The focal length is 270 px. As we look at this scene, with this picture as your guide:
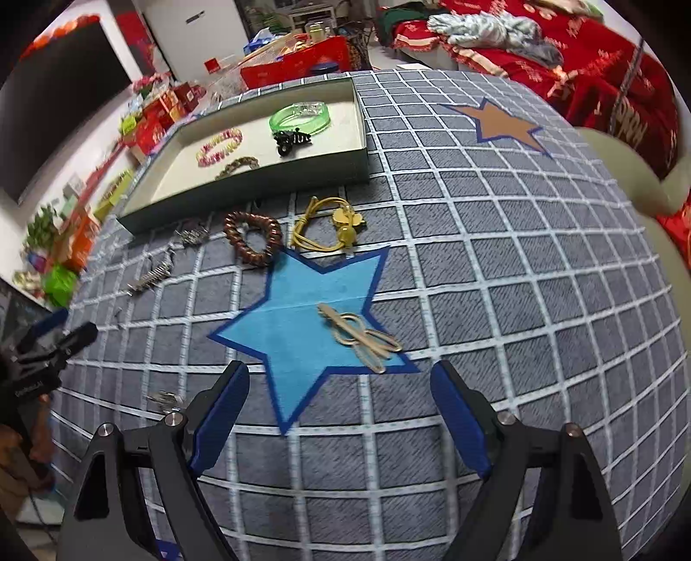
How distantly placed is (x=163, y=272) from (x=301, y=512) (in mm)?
224

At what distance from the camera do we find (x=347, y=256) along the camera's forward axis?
184 millimetres

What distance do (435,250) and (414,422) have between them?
0.372 feet

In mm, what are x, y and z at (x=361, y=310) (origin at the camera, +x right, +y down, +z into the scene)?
(15, 10, 165)

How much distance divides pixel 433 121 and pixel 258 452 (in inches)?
14.15

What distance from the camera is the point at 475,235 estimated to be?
0.175m

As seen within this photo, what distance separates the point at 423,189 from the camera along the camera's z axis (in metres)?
0.202

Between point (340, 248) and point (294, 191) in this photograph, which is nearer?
point (340, 248)

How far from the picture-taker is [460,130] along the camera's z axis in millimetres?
238

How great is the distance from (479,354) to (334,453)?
0.102 metres

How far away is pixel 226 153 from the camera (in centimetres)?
27.7

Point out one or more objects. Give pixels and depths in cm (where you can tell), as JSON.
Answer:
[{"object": "yellow hair tie", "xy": [333, 228]}, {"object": "tray", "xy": [242, 196], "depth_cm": 22.2}, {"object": "gold hair clip", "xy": [358, 337], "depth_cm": 15.5}, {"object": "brown coil hair tie", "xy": [253, 237]}]

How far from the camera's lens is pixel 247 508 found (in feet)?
0.386

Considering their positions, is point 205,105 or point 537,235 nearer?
point 537,235

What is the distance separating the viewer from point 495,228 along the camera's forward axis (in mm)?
175

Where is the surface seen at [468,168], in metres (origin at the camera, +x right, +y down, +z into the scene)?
(0.122, -0.118, 0.207)

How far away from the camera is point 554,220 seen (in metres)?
0.169

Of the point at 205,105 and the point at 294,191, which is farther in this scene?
the point at 205,105
